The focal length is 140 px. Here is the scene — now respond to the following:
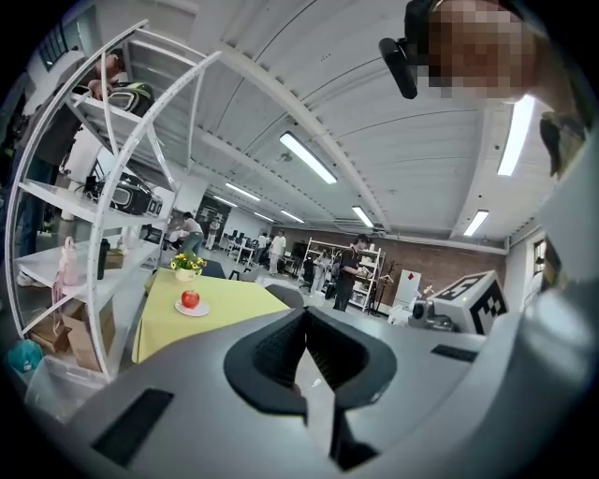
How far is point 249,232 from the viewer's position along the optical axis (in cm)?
540.2

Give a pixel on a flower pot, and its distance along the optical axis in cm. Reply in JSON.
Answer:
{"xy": [187, 267], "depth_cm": 71.6}

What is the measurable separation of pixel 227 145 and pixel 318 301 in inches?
161.72

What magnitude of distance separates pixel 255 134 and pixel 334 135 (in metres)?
1.43

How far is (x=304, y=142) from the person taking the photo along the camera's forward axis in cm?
210.8

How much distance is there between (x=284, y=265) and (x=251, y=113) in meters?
4.85

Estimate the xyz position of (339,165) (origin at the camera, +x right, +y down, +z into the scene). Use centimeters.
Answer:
(60.5, -121.0, 213.1)

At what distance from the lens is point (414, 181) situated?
6.626 feet

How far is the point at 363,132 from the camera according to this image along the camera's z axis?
61.75 inches

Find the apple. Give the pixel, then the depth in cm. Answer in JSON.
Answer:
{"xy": [189, 298], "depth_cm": 47.0}

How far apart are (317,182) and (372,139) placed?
1782 millimetres

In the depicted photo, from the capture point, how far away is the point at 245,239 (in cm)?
511.2

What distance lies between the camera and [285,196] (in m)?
4.61

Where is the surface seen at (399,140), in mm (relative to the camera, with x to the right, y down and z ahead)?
(1295, -1314, 1449)

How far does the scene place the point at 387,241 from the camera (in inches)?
171.62

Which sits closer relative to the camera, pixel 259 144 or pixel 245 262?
pixel 259 144

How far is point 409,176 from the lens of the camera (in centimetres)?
197.4

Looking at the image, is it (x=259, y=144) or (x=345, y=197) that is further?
(x=345, y=197)

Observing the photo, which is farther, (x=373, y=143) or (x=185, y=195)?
(x=185, y=195)
